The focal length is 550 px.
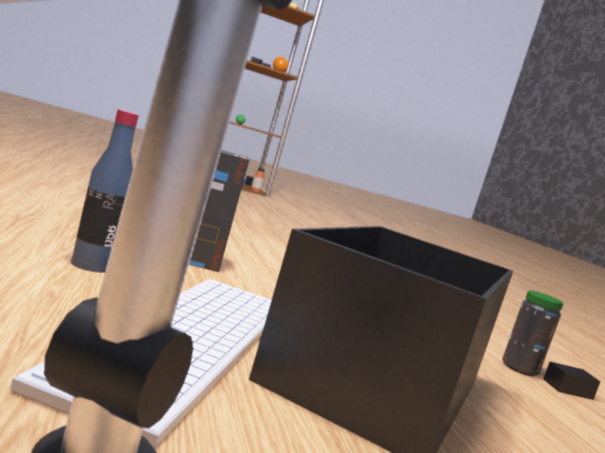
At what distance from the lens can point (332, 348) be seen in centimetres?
54.9

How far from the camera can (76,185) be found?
1398 millimetres

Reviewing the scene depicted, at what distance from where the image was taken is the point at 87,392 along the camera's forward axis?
0.316 metres

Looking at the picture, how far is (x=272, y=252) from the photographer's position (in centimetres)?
127.4

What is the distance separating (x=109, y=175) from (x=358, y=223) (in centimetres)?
169.4

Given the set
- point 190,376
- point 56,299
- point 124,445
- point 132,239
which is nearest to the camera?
point 132,239

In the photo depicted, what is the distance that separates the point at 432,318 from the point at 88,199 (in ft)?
1.689

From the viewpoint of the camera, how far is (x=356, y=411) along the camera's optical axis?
53.9cm

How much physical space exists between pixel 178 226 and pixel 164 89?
7.7 cm

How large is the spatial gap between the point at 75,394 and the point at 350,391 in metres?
0.289

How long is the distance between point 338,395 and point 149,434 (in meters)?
0.195

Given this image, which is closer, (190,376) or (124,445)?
(124,445)

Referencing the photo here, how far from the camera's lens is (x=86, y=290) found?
713 mm

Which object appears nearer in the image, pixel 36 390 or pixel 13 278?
pixel 36 390

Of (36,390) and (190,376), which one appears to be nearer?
(36,390)

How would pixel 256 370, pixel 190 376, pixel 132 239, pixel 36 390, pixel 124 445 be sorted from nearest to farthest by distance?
pixel 132 239, pixel 124 445, pixel 36 390, pixel 190 376, pixel 256 370

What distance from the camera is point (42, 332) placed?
0.563 metres

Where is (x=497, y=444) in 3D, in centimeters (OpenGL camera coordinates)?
(21.5, -24.0, -61.0)

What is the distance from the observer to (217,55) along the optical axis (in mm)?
302

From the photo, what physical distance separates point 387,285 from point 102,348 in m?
0.286

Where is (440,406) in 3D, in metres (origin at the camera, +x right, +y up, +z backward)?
(0.125, -0.164, -0.505)

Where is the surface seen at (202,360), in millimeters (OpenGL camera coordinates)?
(-102, -138, -566)

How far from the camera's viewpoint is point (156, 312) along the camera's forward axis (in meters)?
0.321
